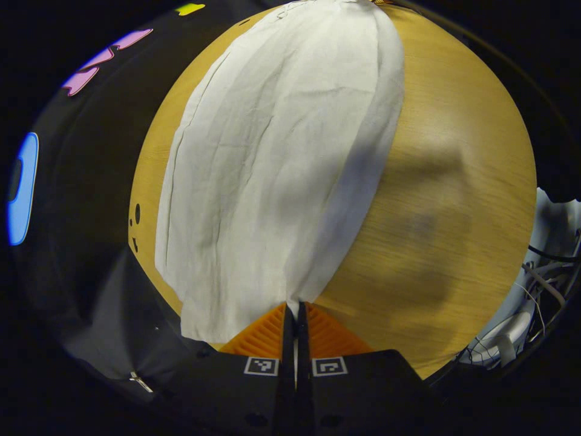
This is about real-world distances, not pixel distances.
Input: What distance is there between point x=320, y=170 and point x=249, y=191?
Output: around 2.7 in
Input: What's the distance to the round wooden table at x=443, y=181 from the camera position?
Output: around 3.6 in
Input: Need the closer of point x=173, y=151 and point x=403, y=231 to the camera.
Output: point x=403, y=231
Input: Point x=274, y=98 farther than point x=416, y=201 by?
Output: around 2.2 in
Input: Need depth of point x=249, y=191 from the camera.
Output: around 6.6 in
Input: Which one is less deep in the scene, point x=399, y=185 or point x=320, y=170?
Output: point x=399, y=185
